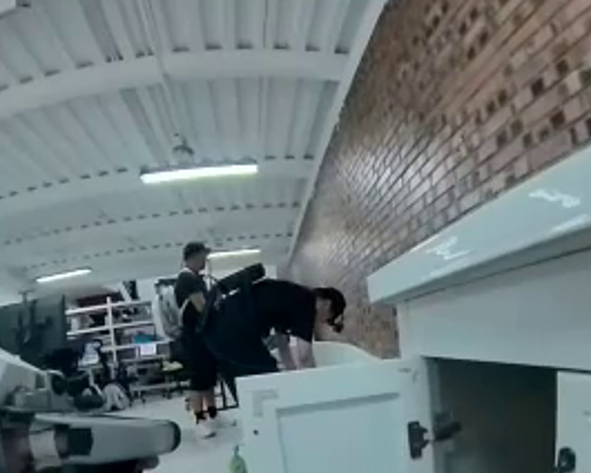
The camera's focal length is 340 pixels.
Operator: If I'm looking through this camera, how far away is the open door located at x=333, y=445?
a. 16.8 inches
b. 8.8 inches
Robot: a
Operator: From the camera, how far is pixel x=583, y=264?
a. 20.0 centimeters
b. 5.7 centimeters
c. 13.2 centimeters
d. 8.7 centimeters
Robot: a
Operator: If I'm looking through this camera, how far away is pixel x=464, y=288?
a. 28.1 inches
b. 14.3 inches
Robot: b
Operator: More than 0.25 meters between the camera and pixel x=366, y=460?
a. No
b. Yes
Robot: b
